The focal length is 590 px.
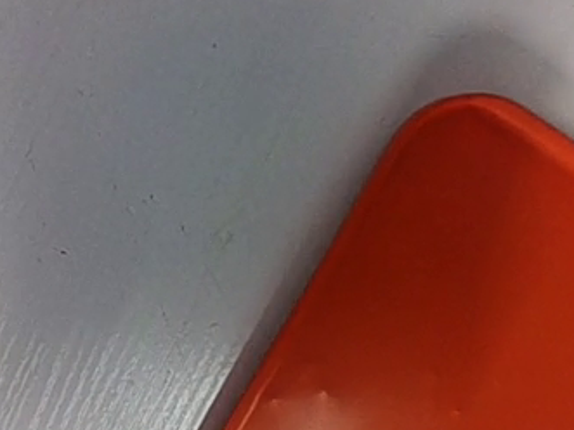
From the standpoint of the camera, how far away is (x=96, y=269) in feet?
0.45

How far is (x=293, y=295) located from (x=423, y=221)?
0.119ft

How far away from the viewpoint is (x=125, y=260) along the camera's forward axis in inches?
5.45

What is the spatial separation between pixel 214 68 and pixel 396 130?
0.05 m

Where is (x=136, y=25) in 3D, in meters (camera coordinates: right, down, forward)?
(-0.036, -0.044, 0.131)

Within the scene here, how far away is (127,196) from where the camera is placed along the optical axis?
136 millimetres

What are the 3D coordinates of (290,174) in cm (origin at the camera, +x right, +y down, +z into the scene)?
(0.1, -1.0, 13.9)

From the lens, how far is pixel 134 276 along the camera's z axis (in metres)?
0.14

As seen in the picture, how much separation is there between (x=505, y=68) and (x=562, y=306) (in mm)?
65

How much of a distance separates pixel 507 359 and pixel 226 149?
9.1cm

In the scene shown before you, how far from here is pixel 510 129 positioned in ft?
0.45

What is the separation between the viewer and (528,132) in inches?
5.45

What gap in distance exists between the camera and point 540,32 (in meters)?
0.14

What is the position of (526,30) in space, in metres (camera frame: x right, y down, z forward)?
(0.061, -0.047, 0.138)

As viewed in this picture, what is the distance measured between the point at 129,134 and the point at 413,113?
0.222ft

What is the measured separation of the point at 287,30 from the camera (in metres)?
0.13

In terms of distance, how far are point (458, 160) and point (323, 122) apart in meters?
0.03

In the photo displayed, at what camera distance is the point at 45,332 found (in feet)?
0.46
